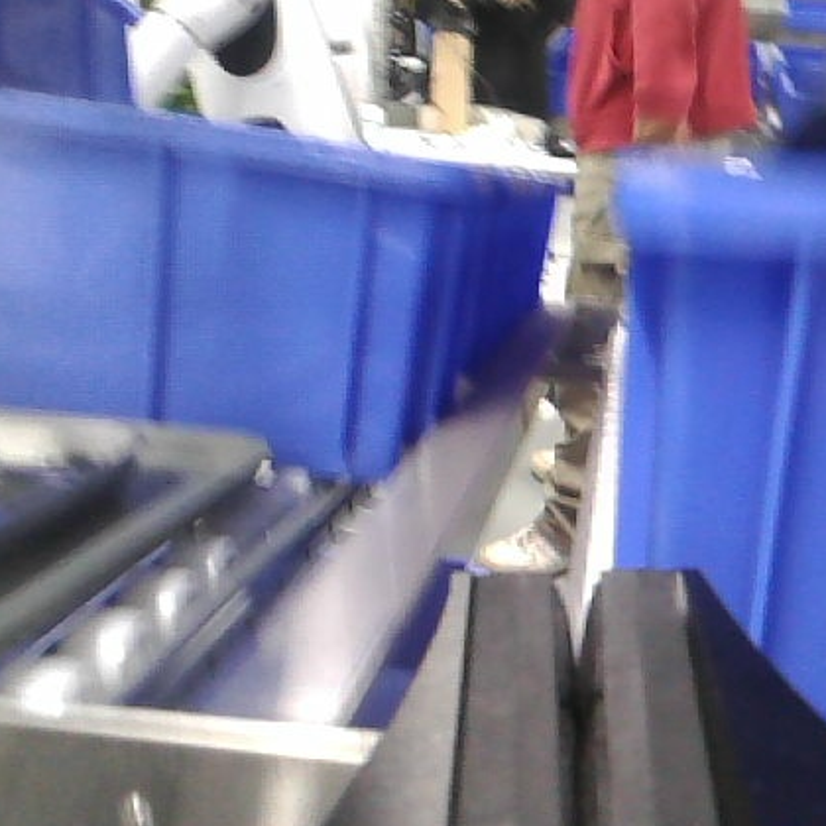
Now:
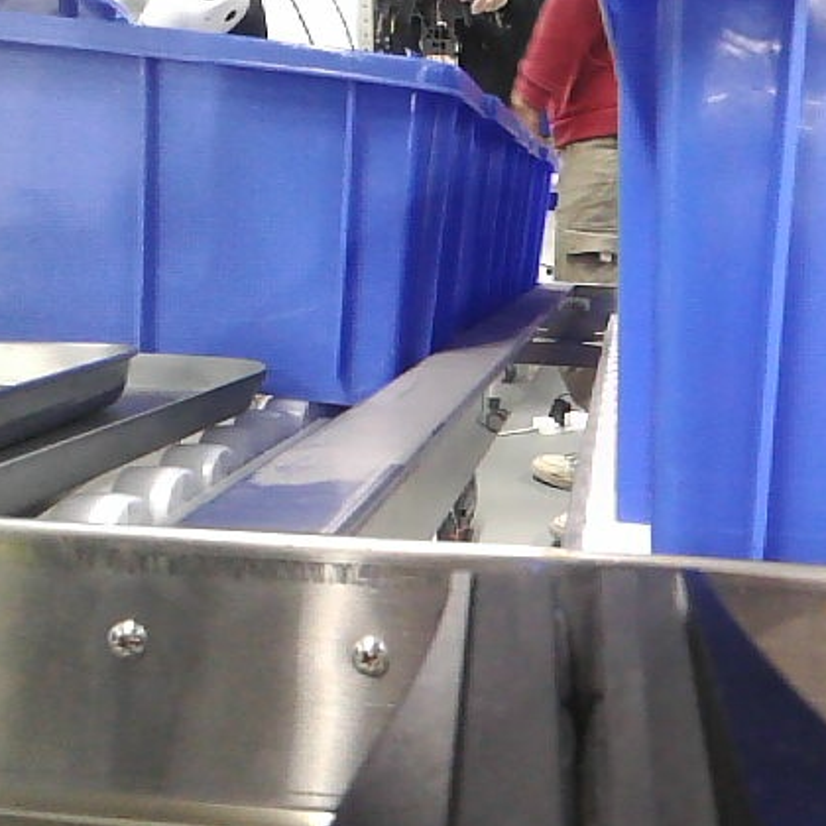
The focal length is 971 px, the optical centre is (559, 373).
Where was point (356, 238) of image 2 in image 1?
[364, 322]
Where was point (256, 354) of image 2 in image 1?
[259, 423]
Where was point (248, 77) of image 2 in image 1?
[262, 176]
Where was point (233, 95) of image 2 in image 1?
[246, 191]
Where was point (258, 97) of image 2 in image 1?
[273, 186]
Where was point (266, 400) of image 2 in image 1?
[269, 467]
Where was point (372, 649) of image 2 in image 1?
out of view
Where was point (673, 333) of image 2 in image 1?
[672, 543]
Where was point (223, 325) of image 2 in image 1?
[230, 399]
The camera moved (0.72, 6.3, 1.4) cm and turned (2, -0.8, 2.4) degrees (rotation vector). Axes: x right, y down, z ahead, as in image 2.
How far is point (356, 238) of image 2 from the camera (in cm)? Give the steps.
In image 1: (364, 322)
Lens distortion: small
Corrected for the turn = (364, 322) rotated by (-2, 0.8, -2.4) degrees = (377, 364)
Disparity in y = 364 - 238 = 126 px
Pixels from centre = 364 - 373 = -9 px
Depth = (focal length * move down - pixels from centre * move ahead) / disparity = (971 * 6.3 - (-9) * 1.4) / 126 = (6117.3 - (-12.6)) / 126 = 6129.9 / 126 = 48.6 cm
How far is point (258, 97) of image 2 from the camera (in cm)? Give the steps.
In image 1: (273, 186)
Lens distortion: small
Corrected for the turn = (273, 186) rotated by (-2, 0.8, -2.4) degrees = (283, 233)
Disparity in y = 233 - 97 = 136 px
Pixels from centre = 233 - 373 = -140 px
Depth = (focal length * move down - pixels from centre * move ahead) / disparity = (971 * 6.3 - (-140) * 1.4) / 136 = (6117.3 - (-196)) / 136 = 6313.3 / 136 = 46.4 cm
